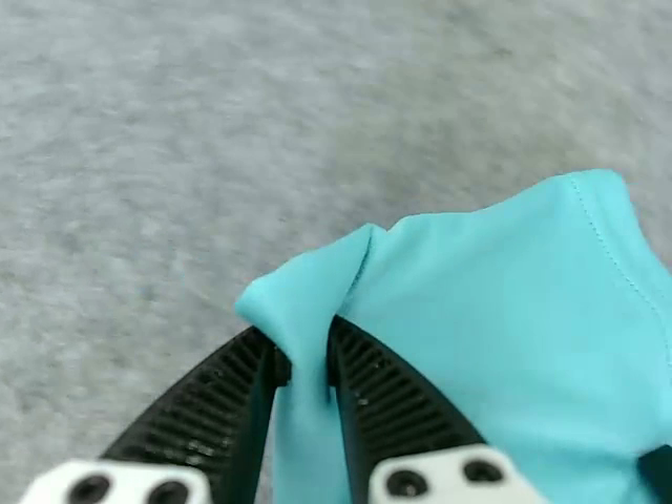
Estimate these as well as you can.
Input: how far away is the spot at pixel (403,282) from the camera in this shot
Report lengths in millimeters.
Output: Estimated at 165 millimeters.
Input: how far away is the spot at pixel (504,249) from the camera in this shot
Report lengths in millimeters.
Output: Estimated at 171 millimeters.
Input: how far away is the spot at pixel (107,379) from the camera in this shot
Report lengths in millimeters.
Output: Estimated at 218 millimeters.
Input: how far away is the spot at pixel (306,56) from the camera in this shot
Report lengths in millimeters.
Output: Estimated at 234 millimeters.
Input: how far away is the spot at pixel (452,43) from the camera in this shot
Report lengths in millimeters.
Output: Estimated at 254 millimeters.
